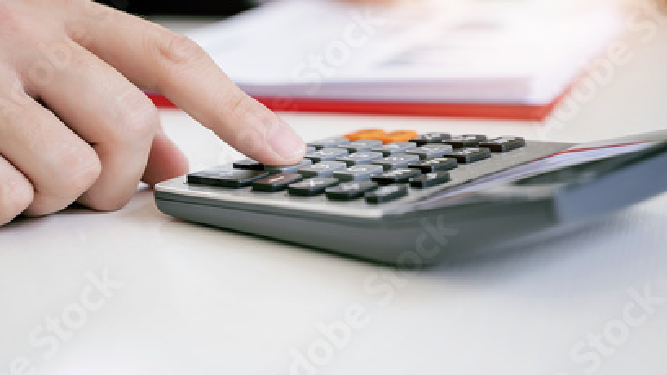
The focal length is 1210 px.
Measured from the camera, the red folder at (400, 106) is 67.7 centimetres away.
